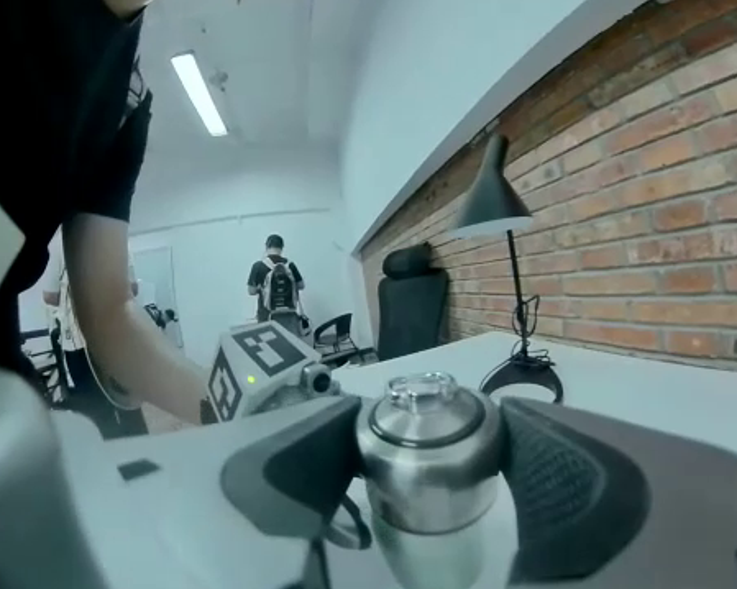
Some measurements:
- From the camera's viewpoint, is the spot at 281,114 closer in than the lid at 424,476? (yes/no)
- no
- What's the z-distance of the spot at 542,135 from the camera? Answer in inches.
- That's 18.2 inches.
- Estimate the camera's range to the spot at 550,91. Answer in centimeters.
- About 39.2 centimeters.
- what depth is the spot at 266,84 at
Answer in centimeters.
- 223.2 centimeters, roughly.
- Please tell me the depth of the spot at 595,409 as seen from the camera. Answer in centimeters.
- Close to 25.8 centimeters.
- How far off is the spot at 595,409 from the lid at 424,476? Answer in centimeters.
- ~38.0 centimeters
